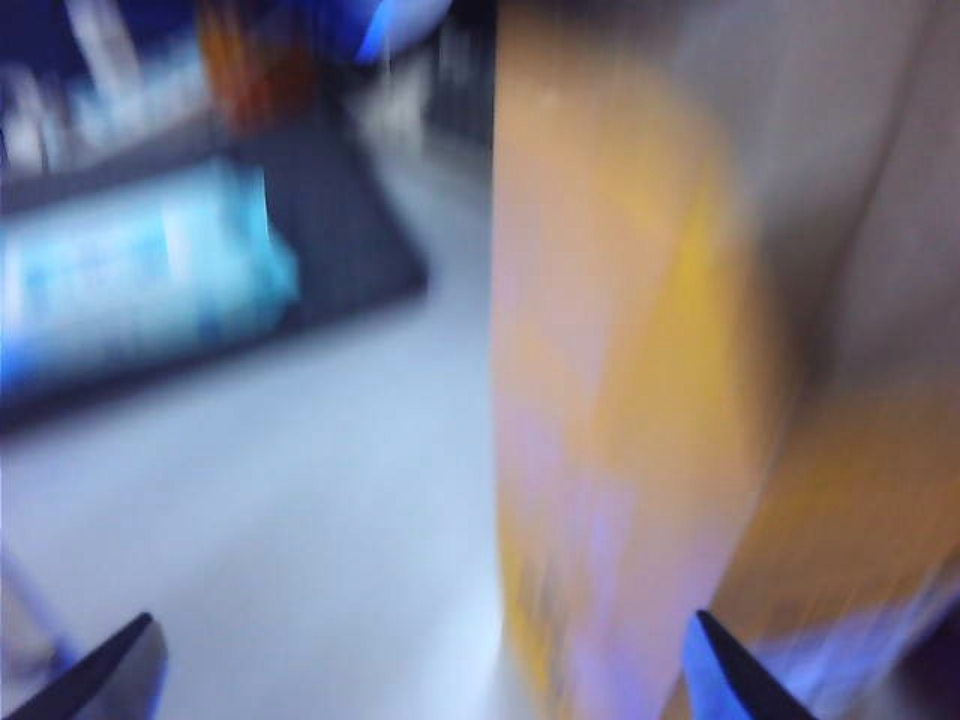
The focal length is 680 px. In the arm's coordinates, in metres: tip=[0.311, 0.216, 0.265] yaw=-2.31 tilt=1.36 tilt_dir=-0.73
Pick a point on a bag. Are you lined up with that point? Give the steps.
Bag: at (629, 377)
Going straight down, the gripper lands: below the picture
Gap right in the picture: about 0.034 m
Gap up in the picture: about 0.047 m
Picture right, in the arm's axes = (cos(yaw), sin(yaw)) = (cos(-2.31), sin(-2.31)) = (-0.674, -0.739)
Picture up, in the arm's axes = (-sin(yaw), cos(yaw)) = (0.739, -0.674)
Move = gap right * picture right + gap up * picture up = 0.034 * (-0.674, -0.739) + 0.047 * (0.739, -0.674) = (0.012, -0.057) m
New position = tip + move = (0.311, 0.216) + (0.012, -0.057) = (0.323, 0.159) m
Length of the move = sqrt(0.012^2 + (-0.057)^2) = 0.058 m
Lined up (within 0.02 m)? 0.058 >= 0.02, so no
